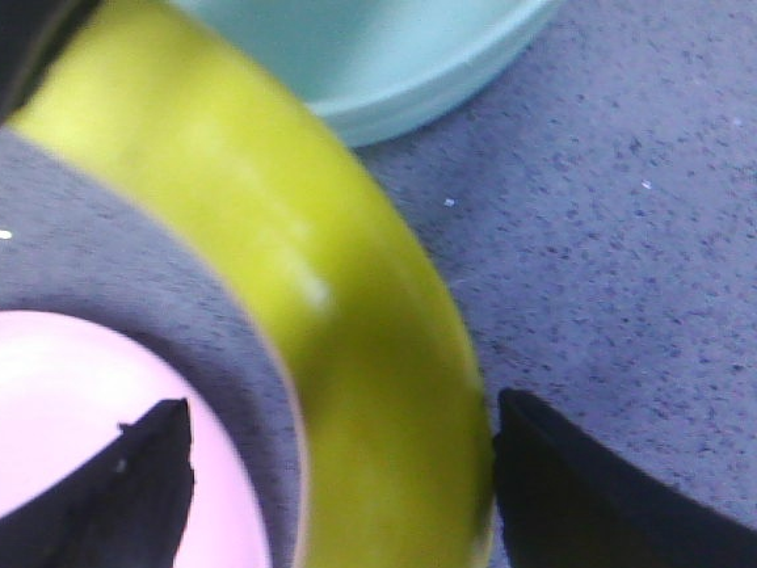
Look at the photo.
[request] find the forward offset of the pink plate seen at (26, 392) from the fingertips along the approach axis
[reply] Close to 13.0 cm.
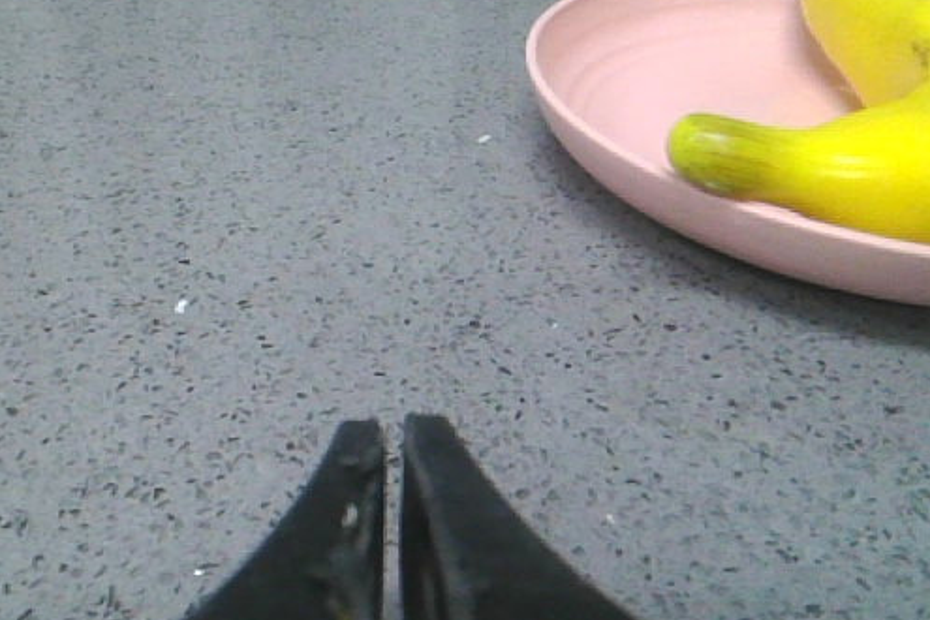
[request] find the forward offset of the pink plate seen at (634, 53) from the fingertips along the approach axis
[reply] Close to 22.8 cm.
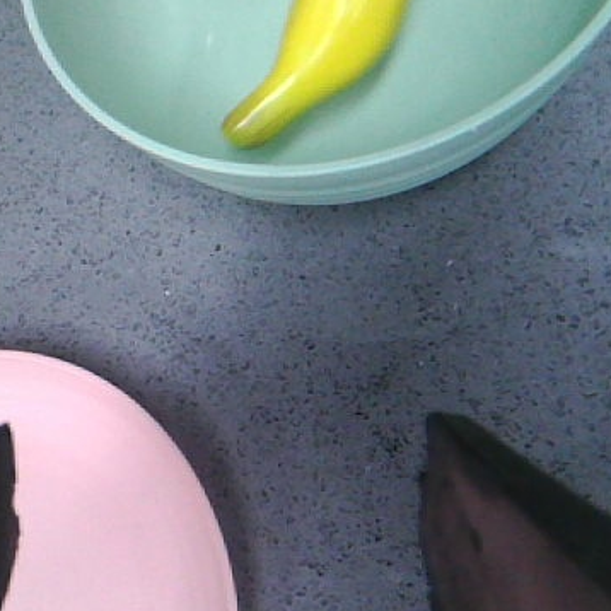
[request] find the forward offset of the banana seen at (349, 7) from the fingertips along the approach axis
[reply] Close to 19.9 cm.
